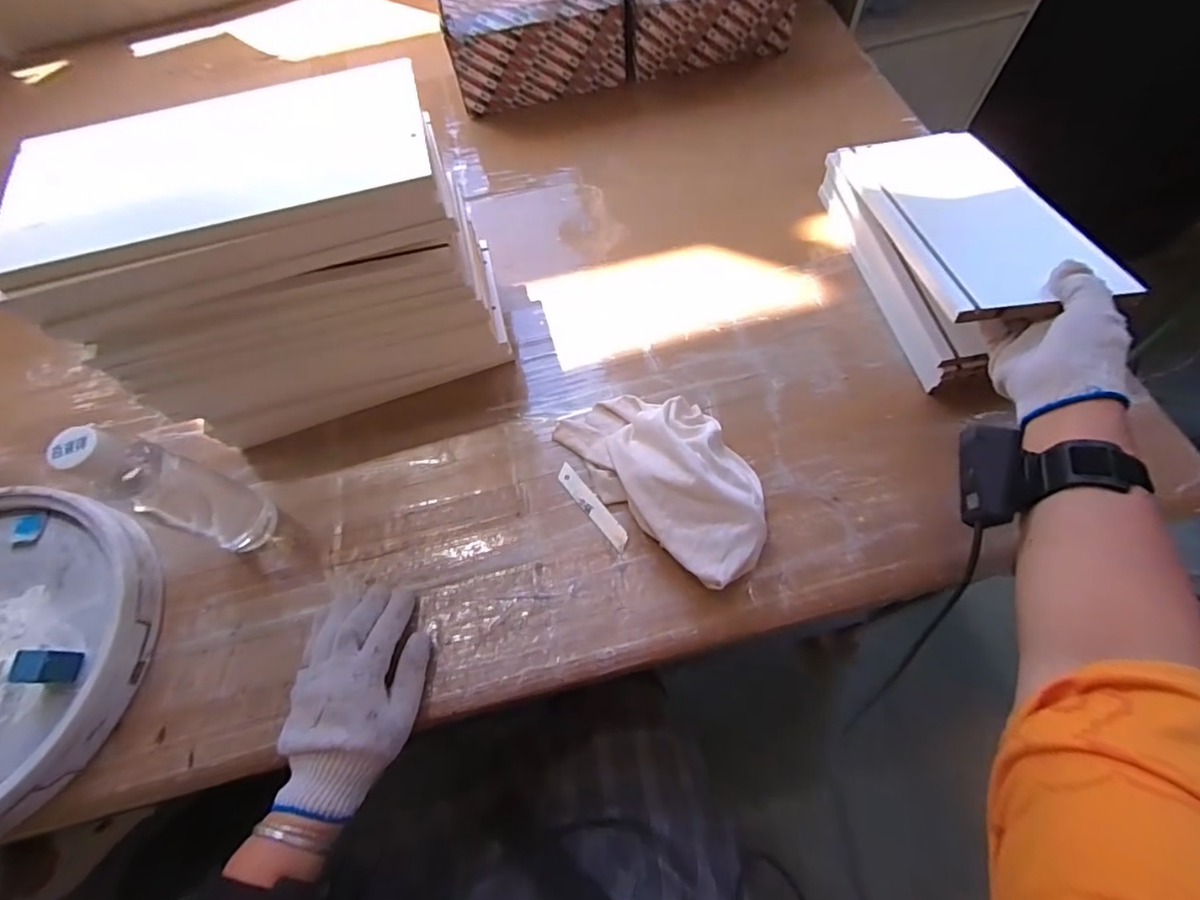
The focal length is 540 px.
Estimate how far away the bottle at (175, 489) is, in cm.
42.8
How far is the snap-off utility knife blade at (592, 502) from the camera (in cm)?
50.1
